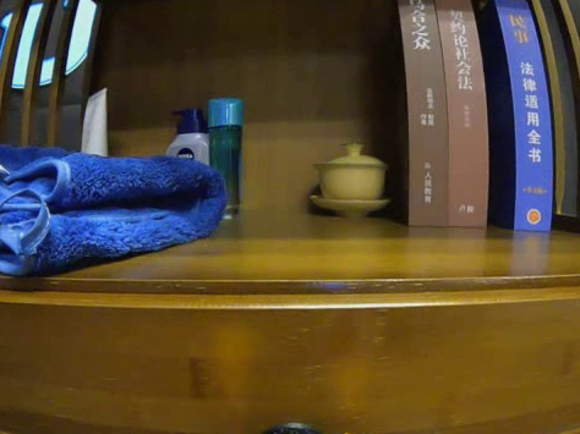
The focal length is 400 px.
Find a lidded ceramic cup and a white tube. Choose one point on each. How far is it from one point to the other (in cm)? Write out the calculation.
Lidded ceramic cup: at (351, 179), depth: about 38.3 cm
White tube: at (96, 122), depth: about 37.9 cm
Gap across the image: about 29.2 cm
Depth gap = 38.3 - 37.9 = 0.4 cm
Total distance = sqrt(gap across the image^2 + depth gap^2) = sqrt(29.2^2 + 0.4^2) = 29.2 cm
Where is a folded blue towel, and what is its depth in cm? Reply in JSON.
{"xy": [61, 207], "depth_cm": 17.0}
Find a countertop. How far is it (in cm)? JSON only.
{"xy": [360, 261], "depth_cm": 18.8}
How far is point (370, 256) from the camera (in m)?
0.20
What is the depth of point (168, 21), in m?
0.42
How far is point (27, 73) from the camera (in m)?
0.29
